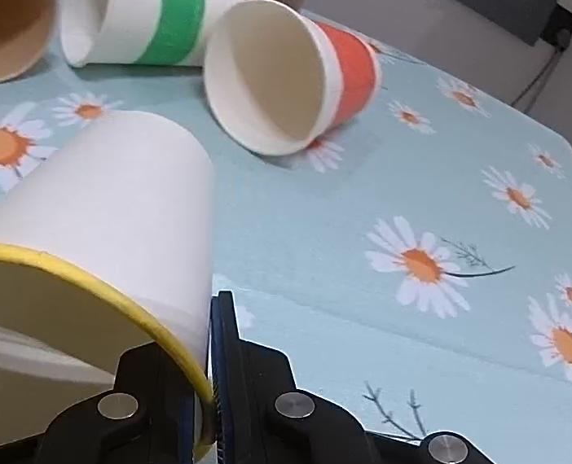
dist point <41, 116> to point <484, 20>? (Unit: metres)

About 0.971 metres

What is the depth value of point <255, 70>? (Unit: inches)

About 9.9 inches

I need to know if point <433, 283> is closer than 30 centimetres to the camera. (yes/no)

Yes

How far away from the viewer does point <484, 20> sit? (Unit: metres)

About 0.923 metres

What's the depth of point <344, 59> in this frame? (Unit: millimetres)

About 241 millimetres

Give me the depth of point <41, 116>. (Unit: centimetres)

About 20.6 centimetres

